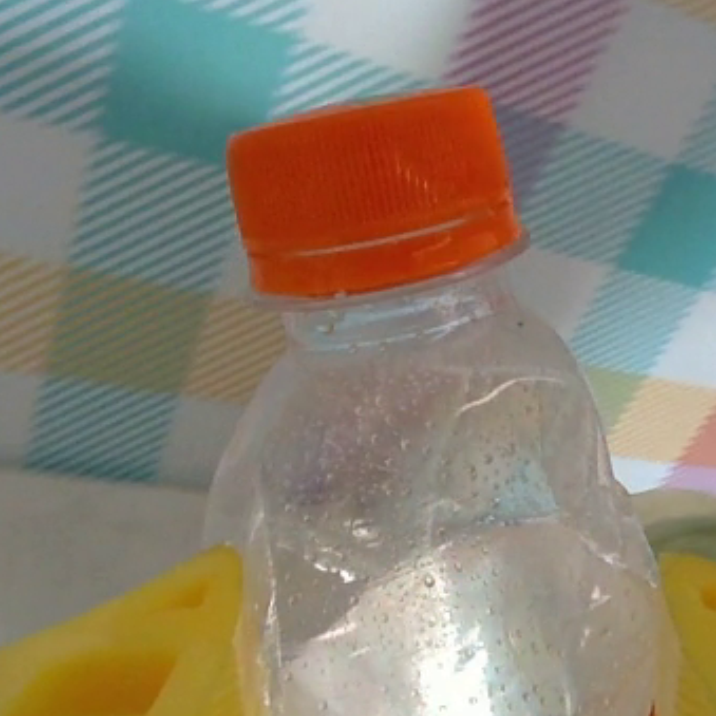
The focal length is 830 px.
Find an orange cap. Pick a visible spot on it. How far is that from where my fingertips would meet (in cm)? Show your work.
Where the fingertips would meet: pixel (457, 608), depth ≈ 9.3 cm
Orange cap: pixel (374, 195), depth ≈ 9.0 cm
Ahead = object depth − fingertip depth = 9.0 − 9.3 = -0.3 cm
Right of the fingertips ≈ -0.9 cm
Down from the fingertips ≈ -4.6 cm
Straight-line distance = √(ahead² + right² + down²) = √((-0.3)² + (-0.9)² + (-4.6)²) = 4.7 cm
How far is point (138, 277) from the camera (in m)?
0.510
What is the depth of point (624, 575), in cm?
9.0
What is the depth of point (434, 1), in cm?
45.5
